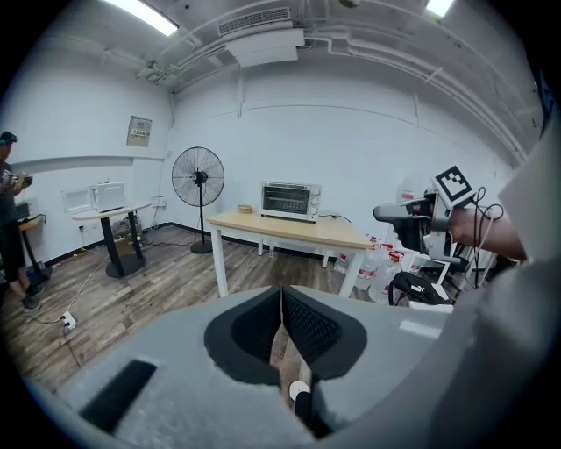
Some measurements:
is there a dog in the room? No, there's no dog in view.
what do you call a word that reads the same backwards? A palindrome
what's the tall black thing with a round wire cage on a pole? A standing fan
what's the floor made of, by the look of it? Grayish-brown wood-look planks
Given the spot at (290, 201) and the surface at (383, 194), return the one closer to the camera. The spot at (290, 201).
